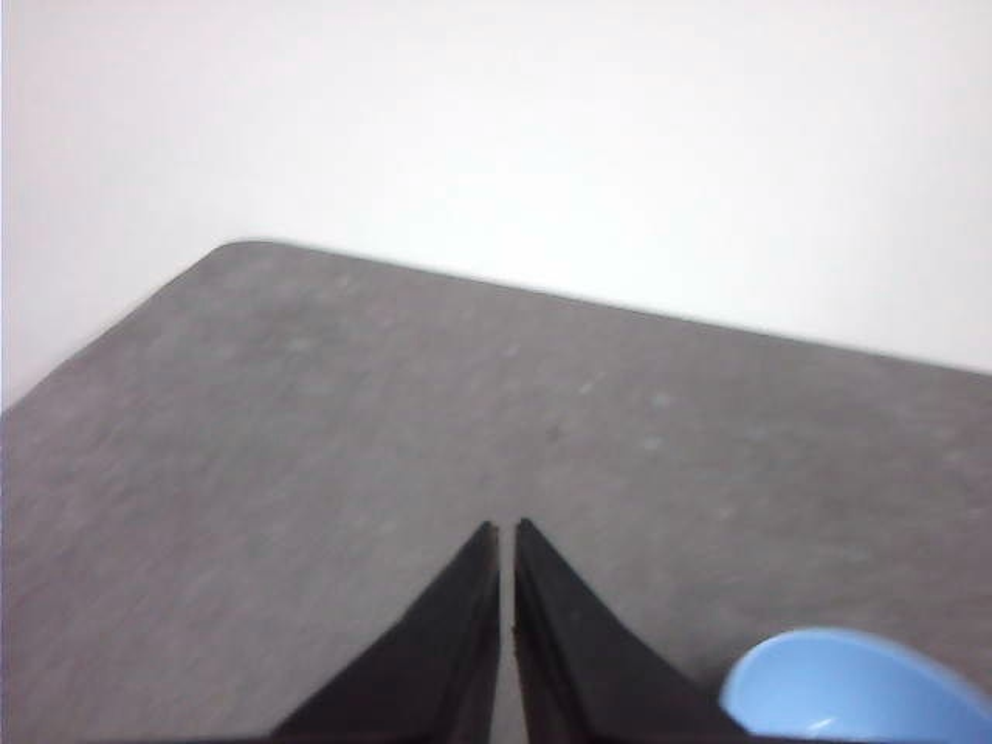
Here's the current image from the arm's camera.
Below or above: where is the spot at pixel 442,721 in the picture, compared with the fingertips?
Below.
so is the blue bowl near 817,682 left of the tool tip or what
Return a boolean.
False
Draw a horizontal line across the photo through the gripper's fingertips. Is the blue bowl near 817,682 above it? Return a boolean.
False.
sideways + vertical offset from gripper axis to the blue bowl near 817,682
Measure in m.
Right by 0.14 m, then down by 0.17 m.
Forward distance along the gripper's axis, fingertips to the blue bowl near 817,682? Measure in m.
0.15 m.
